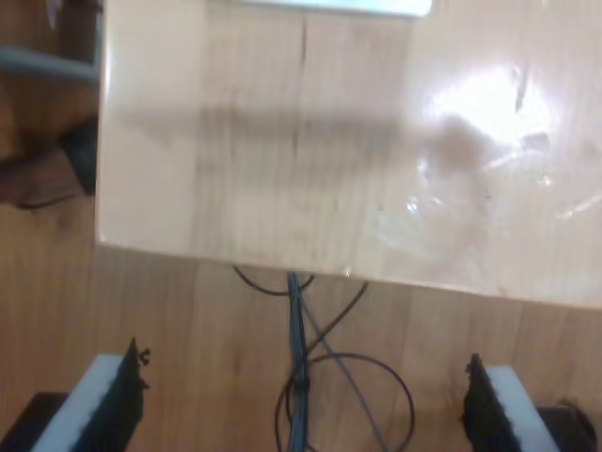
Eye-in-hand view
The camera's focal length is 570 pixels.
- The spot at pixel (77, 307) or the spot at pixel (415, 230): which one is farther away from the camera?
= spot at pixel (77, 307)
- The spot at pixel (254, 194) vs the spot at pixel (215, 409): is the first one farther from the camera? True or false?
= false
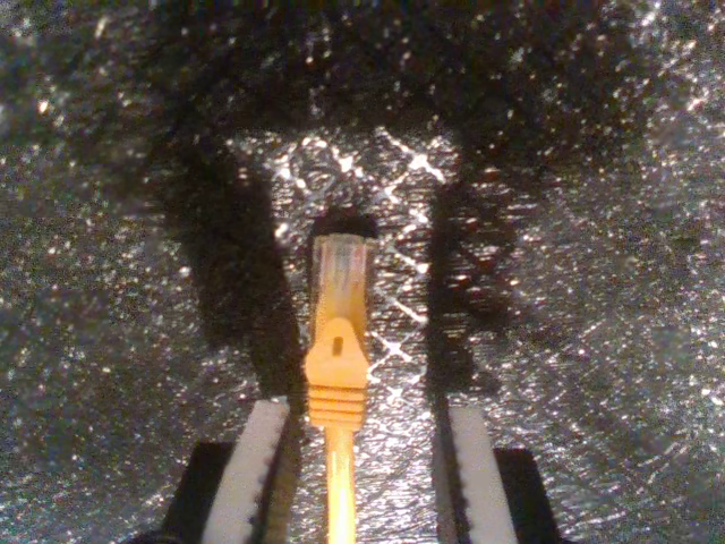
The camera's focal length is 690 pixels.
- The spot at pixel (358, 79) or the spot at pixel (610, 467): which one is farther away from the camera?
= spot at pixel (610, 467)
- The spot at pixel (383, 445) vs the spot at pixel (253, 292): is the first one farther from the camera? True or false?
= true
